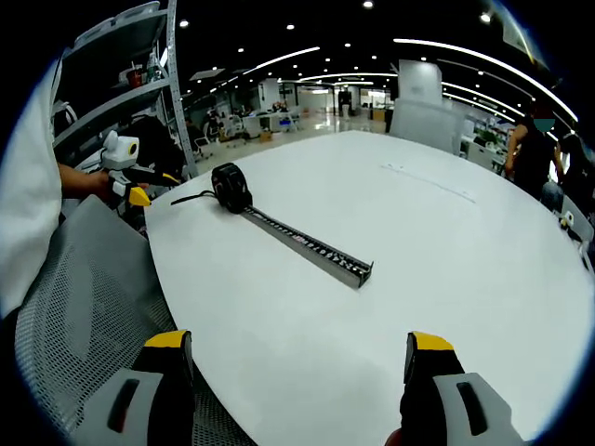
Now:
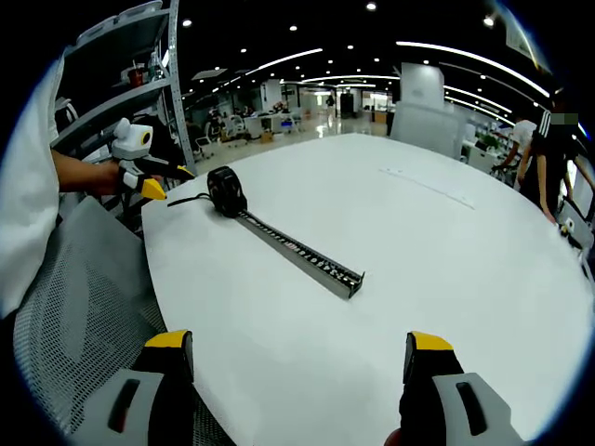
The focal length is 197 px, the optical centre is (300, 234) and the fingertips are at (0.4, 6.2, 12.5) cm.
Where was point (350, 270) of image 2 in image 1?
[359, 260]
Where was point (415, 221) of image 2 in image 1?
[418, 214]
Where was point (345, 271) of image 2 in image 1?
[354, 262]
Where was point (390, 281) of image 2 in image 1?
[398, 270]
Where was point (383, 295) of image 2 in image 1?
[391, 284]
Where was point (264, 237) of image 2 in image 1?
[271, 231]
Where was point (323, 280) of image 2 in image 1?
[332, 270]
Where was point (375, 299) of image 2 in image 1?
[383, 289]
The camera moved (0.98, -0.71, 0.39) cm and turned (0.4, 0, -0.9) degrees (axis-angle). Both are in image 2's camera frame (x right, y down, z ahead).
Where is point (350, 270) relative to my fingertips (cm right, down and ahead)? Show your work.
Match in image 1: (359, 260)
Lens distortion: small
With the camera's turn undone = (359, 260) rotated by (-0.4, 0, 0.9) degrees = (359, 262)
Disparity in x = 359 - 350 = 9 px, too small to triangulate
Depth ≈ 20.9 cm
Right of the camera ≈ 5.5 cm
Down from the camera ≈ 3.9 cm
Offset = (right, down, depth) - fingertips = (5.5, 3.9, 20.9) - (0.4, 6.2, 12.5) = (5.1, -2.3, 8.4) cm
Between the fingers? no
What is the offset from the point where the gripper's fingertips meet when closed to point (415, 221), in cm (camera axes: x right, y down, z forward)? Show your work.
Match in image 1: (418, 214)
Lens distortion: too large to triangulate
Depth ≈ 27.0 cm
Right of the camera ≈ 17.9 cm
Down from the camera ≈ -2.1 cm
Offset = (right, down, depth) - fingertips = (17.9, -2.1, 27.0) - (0.4, 6.2, 12.5) = (17.5, -8.3, 14.5) cm
Between the fingers? no
